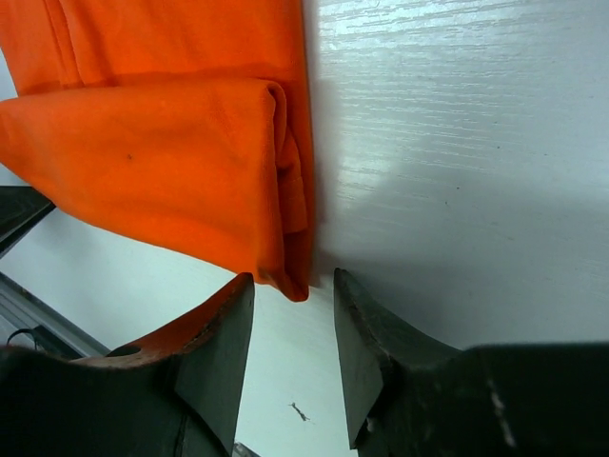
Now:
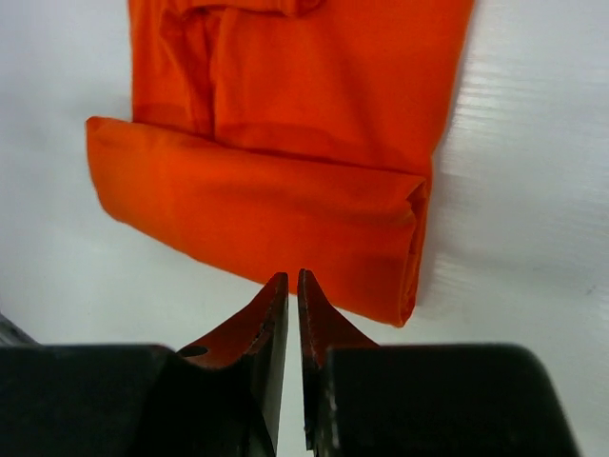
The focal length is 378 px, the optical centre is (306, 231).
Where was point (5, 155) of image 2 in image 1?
out of view
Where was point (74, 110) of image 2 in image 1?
out of view
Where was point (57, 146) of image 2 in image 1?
out of view
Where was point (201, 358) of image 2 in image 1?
on the gripper
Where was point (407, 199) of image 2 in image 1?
moved
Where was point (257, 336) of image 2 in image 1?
on the gripper
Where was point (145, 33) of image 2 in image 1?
out of view
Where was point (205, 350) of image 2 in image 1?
on the gripper
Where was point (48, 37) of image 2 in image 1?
out of view
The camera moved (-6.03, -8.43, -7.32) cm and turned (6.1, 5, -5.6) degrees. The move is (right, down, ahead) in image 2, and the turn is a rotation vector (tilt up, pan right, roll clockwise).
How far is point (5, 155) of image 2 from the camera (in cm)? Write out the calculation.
Same point in image 1: out of view, so can't triangulate
Depth by eye ≈ 40.8 cm
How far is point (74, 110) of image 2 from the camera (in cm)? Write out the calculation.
Same point in image 1: out of view, so can't triangulate
Depth by eye ≈ 31.8 cm
